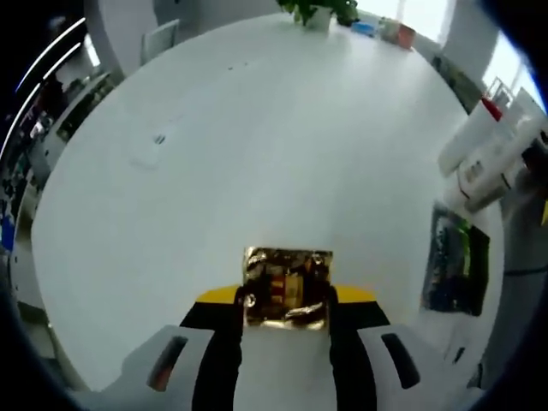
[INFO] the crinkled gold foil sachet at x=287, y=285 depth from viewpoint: 0.111 metres
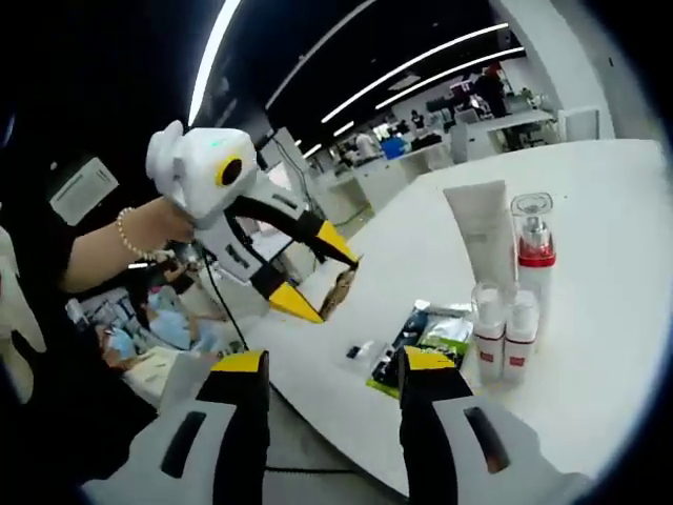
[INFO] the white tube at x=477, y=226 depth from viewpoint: 0.162 metres
